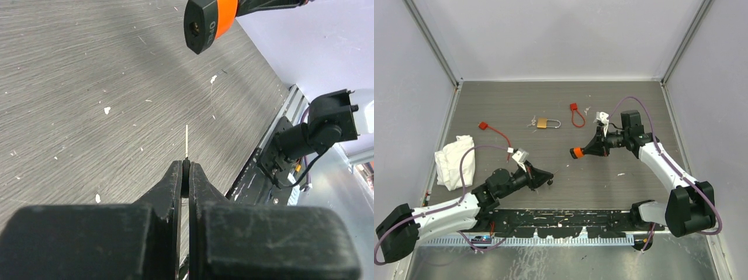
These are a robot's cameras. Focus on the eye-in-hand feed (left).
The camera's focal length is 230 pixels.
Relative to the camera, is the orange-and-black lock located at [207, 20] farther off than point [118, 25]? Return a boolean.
False

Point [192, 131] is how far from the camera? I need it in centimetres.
34.9 cm.

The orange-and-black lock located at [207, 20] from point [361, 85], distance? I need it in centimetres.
63.9 cm.

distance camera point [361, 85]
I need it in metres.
0.612 m.

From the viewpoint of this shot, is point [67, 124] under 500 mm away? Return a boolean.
True

